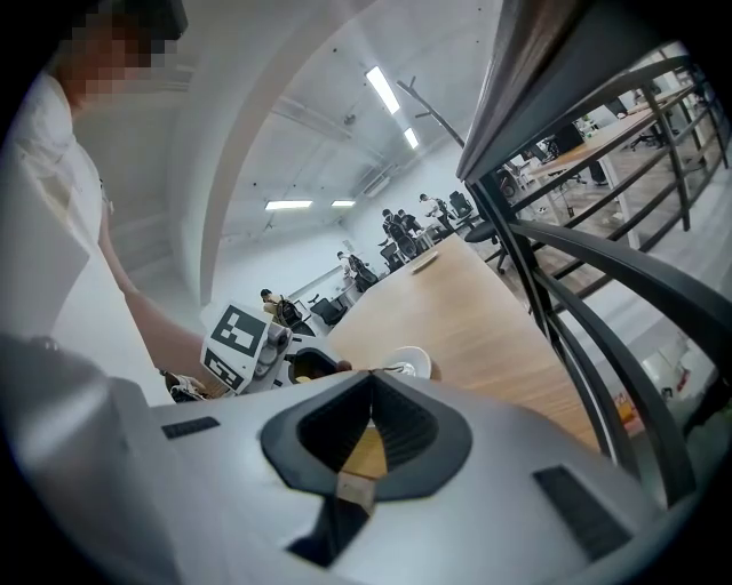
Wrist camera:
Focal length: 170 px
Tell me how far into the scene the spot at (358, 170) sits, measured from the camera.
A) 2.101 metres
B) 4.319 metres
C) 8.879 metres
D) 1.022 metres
B
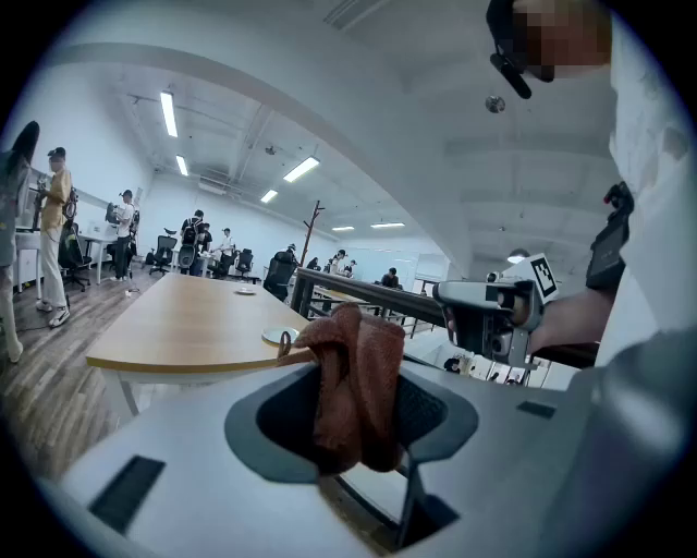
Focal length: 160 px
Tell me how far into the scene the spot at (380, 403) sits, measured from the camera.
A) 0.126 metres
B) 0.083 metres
B
